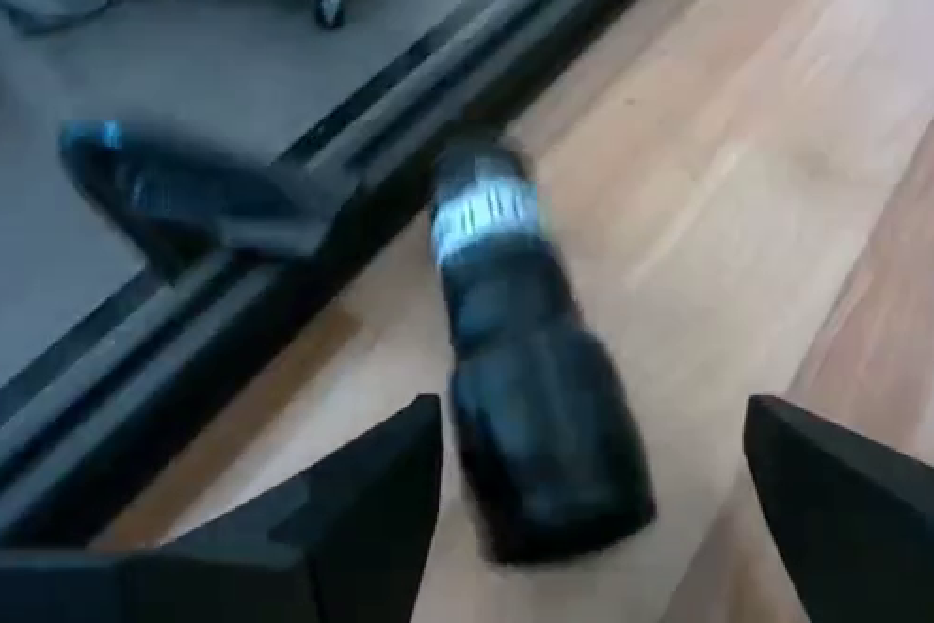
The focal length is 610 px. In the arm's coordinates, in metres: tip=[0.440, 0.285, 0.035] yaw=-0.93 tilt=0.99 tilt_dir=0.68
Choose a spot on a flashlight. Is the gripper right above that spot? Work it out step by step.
Flashlight: at (522, 377)
Going straight down, the gripper lands at: (598, 419)
Gap right in the picture ≈ -0.013 m
Gap up in the picture ≈ 0.003 m
Picture right, in the arm's axes = (cos(yaw), sin(yaw)) = (cos(-0.93), sin(-0.93)) = (0.598, -0.802)
Picture up, in the arm's axes = (-sin(yaw), cos(yaw)) = (0.802, 0.598)
Move = gap right × picture right + gap up × picture up = -0.013 × (0.598, -0.802) + 0.003 × (0.802, 0.598) = (-0.005, 0.012) m
Target = tip + move = (0.440, 0.285) + (-0.005, 0.012) = (0.435, 0.297) m
Distance to move = √((-0.005)² + 0.012²) = 0.013 m
Lined up (within 0.02 m)? 0.013 < 0.02, so yes
